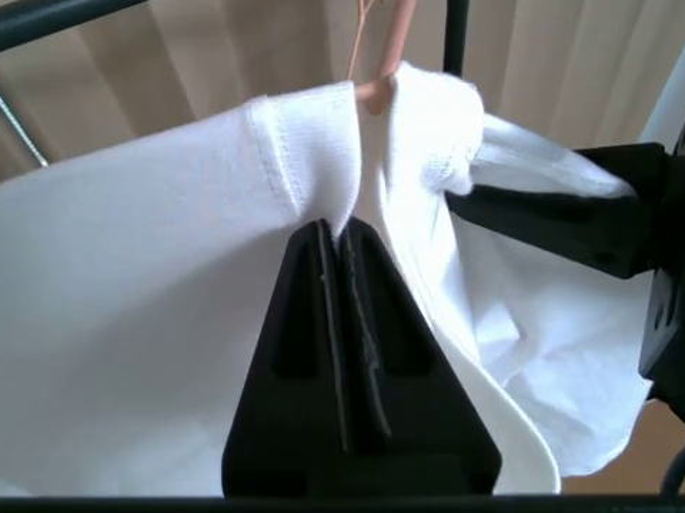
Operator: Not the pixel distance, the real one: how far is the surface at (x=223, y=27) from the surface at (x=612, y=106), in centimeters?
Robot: 104.1
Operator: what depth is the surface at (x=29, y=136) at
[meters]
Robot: 0.503
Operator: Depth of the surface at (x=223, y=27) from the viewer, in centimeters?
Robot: 56.7
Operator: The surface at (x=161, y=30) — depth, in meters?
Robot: 0.520
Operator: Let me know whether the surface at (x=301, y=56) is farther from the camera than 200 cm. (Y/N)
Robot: N
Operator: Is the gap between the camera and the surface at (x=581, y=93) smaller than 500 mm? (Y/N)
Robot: N
